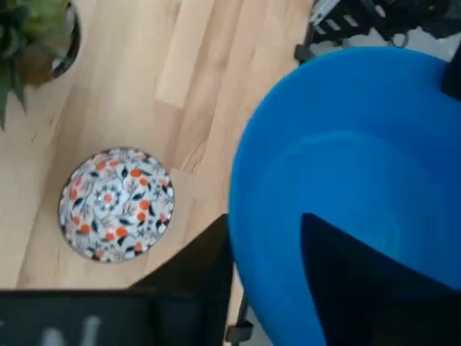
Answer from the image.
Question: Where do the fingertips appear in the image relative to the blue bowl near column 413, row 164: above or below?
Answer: Below.

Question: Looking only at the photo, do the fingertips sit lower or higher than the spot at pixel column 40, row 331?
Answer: Higher.

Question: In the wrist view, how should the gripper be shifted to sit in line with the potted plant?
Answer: Left 6.8 in, then up 2.8 in.

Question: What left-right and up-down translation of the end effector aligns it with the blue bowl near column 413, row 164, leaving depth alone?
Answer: Right 2.7 in, then up 0.4 in.

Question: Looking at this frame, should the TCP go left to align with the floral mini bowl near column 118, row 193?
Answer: Yes.

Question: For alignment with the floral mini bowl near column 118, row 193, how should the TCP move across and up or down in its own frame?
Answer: Left 6.2 in, then down 3.5 in.

